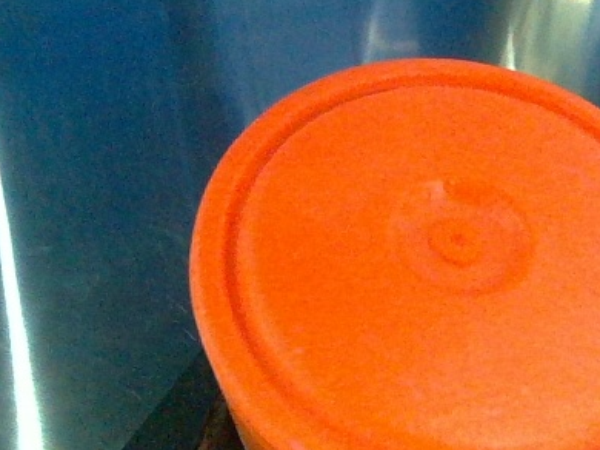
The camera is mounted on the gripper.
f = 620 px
Operator: What's the camera depth reading for the orange capacitor near column 459, row 298?
A. 104 millimeters
B. 59 millimeters
C. 186 millimeters
D. 330 millimeters
Robot: B
Operator: What's the camera depth reading for the spot at column 405, row 251?
A. 538 millimeters
B. 259 millimeters
C. 60 millimeters
D. 125 millimeters
Robot: C
Operator: What's the camera depth reading for the spot at column 208, row 415?
A. 72 millimeters
B. 33 millimeters
C. 157 millimeters
Robot: A
